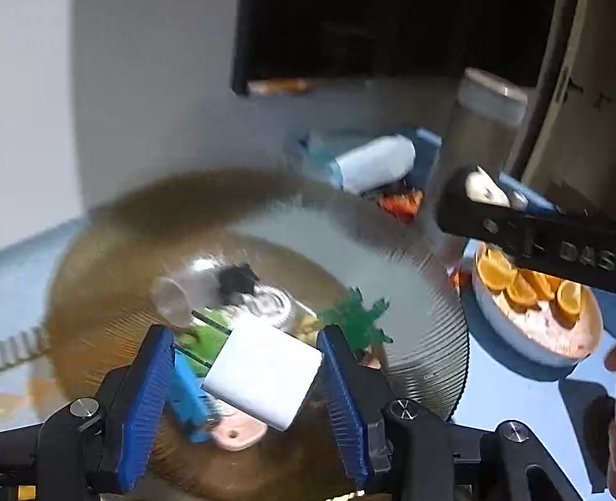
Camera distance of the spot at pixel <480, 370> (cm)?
Roughly 30.5cm.
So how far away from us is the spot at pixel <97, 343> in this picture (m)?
About 0.213m.
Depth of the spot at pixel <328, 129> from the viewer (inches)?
The depth is 19.1in.
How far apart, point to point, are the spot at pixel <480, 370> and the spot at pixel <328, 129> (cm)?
Looks like 33.9cm.
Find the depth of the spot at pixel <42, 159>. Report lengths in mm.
About 252mm.
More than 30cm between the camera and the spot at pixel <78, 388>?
No.
